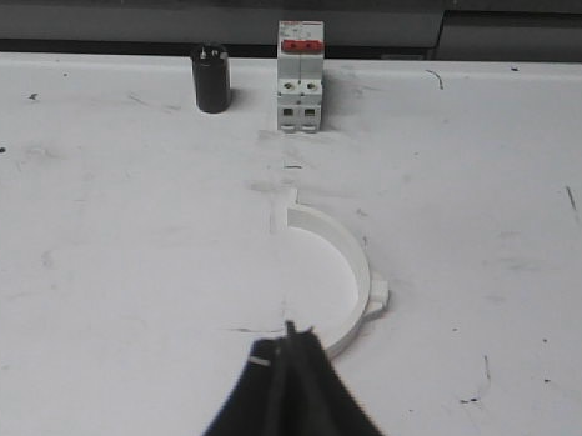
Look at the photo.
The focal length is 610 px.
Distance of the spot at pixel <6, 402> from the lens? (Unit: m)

0.363m

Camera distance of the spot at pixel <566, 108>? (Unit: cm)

52.6cm

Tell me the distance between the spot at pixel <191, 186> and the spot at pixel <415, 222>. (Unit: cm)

17.0cm

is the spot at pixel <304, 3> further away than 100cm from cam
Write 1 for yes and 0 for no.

0

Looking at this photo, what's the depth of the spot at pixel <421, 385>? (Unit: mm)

375mm

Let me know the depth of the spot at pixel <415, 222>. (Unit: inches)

17.7in

